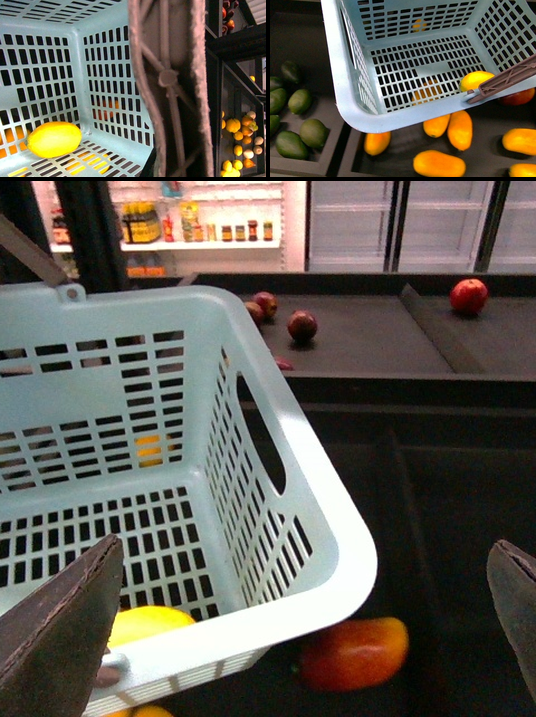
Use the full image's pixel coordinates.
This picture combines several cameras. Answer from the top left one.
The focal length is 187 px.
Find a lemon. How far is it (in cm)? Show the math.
Pixel: (54, 139)
Opposite edges: (50, 122), (58, 156)
Span in the image = sqrt((58 - 50)^2 + (156 - 122)^2) = 35 px
Actual span: about 5.5 cm
Distance = focal length * actual span / span in the image = 187 * 5.5 / 35 = 29.4 cm
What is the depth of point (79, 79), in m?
0.33
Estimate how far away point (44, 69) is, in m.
0.29
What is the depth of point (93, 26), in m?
0.28
